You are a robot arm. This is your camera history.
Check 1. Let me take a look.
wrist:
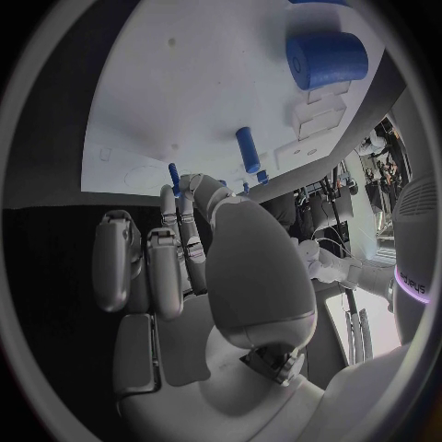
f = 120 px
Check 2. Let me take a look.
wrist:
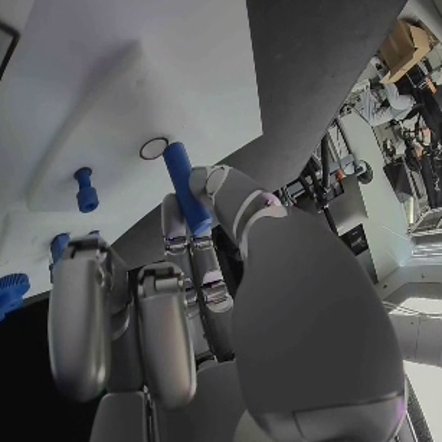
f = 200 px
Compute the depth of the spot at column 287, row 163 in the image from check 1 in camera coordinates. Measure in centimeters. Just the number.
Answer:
24.6
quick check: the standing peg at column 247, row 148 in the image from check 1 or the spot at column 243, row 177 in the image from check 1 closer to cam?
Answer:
standing peg at column 247, row 148 in the image from check 1
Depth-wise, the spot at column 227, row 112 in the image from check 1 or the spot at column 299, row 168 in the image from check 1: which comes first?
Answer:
spot at column 227, row 112 in the image from check 1
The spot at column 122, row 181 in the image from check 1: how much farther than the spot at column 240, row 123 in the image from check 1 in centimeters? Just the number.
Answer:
3.2
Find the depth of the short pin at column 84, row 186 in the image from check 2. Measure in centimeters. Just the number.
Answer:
10.6
